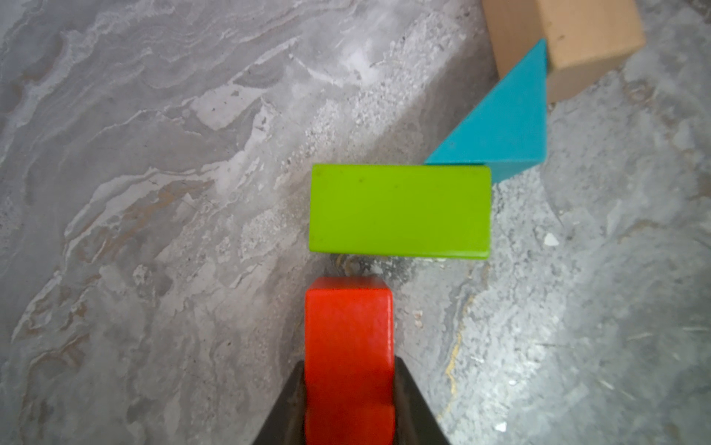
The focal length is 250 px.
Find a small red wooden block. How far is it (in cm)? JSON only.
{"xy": [349, 347], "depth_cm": 7.9}
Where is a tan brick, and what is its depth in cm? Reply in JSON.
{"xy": [576, 34], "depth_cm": 7.9}
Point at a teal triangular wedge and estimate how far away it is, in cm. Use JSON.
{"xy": [500, 127], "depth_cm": 8.2}
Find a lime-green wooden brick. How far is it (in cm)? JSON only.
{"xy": [400, 210], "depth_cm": 8.2}
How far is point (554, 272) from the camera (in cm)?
10.2
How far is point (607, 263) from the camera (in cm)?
10.1
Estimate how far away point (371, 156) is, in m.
0.11
